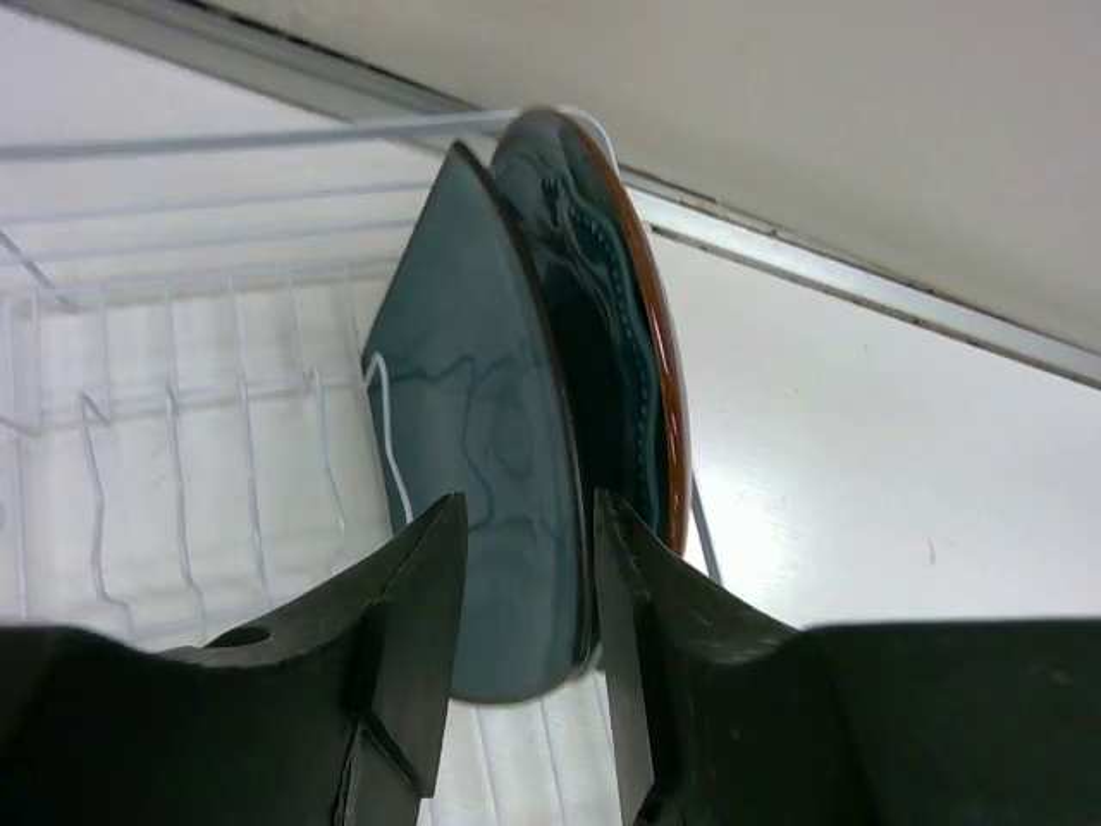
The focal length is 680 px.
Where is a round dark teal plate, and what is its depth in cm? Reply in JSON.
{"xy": [609, 326], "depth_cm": 19.3}
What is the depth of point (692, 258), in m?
0.443
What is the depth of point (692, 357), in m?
0.426
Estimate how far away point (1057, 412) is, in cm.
48.0
